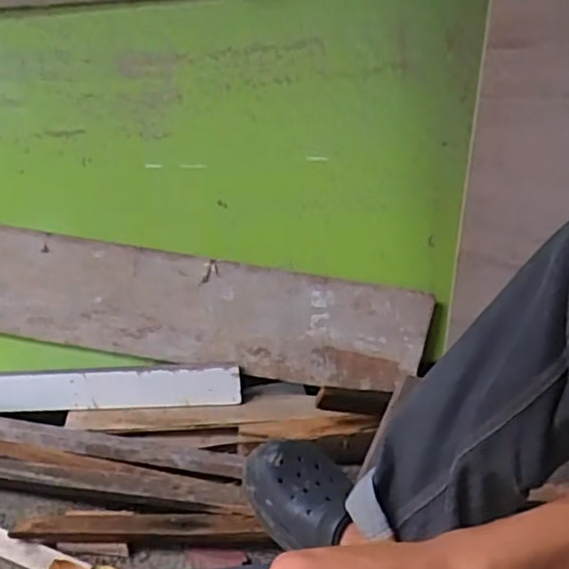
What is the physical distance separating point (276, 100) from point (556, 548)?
91.6 cm

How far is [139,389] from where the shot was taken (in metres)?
1.017

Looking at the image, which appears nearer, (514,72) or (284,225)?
(514,72)

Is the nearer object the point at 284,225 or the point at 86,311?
the point at 86,311

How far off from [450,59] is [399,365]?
19.86 inches

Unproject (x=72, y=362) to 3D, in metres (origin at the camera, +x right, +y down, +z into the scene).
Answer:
(-0.334, 0.123, 1.017)

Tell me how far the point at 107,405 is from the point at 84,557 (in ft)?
0.828

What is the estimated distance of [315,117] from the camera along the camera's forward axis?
3.706ft

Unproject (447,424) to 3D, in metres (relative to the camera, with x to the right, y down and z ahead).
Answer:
(0.152, 0.134, 0.631)

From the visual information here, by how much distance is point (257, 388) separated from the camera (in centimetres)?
106.2

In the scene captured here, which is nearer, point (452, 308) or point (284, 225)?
point (452, 308)

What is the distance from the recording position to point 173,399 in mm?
1027

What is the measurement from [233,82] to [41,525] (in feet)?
2.357

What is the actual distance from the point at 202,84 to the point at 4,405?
1.924ft

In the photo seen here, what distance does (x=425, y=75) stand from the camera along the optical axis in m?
1.173

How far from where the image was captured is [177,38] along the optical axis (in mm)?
1071

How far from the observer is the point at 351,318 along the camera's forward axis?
1.059 metres

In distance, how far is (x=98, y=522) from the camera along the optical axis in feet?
2.722

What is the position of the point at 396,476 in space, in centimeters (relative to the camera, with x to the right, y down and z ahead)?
(11.3, 19.5, 66.4)

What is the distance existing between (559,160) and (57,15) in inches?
30.39

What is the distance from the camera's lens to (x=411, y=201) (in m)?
1.173
